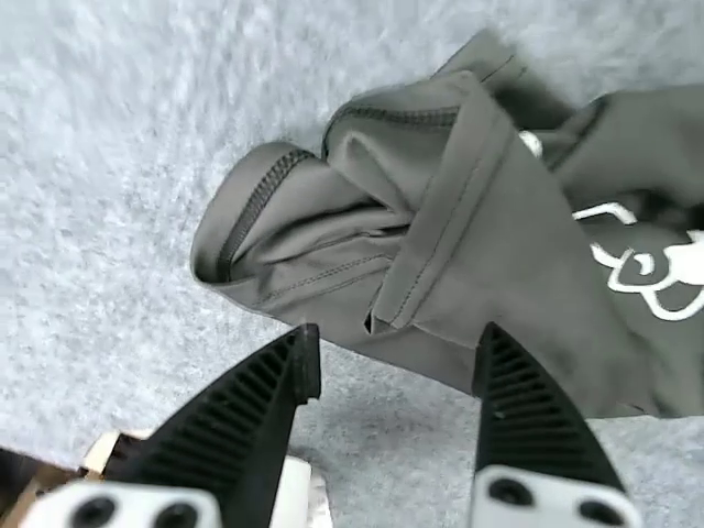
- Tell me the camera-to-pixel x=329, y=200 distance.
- 18.0 cm
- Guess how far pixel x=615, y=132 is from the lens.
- 16.6 cm
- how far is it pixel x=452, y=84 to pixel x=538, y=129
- 3.8 cm
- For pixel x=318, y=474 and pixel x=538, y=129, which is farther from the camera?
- pixel x=318, y=474
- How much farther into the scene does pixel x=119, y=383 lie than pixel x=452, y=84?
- 8.2 cm
